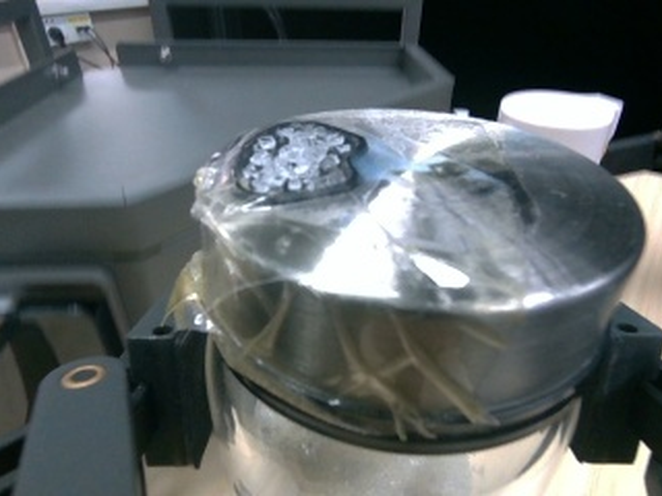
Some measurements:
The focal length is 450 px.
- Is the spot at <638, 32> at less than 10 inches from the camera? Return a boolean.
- false
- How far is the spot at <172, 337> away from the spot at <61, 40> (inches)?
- ~62.9 inches
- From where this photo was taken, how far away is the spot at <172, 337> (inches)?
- ~2.9 inches
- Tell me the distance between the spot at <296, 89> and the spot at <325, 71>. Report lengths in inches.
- ~2.0 inches
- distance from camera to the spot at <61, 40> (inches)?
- ~52.1 inches
